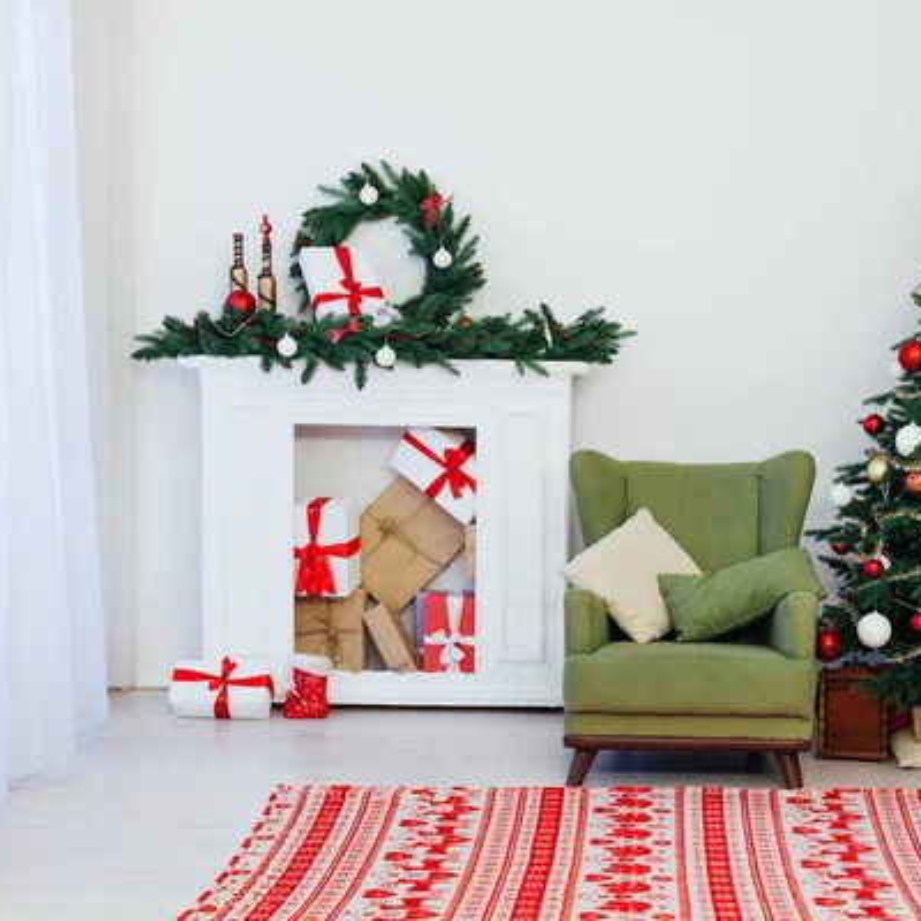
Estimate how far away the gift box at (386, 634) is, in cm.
558.2
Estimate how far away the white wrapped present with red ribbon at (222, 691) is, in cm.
526.6
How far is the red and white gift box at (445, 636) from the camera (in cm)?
553.9
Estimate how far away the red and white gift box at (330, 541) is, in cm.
544.9
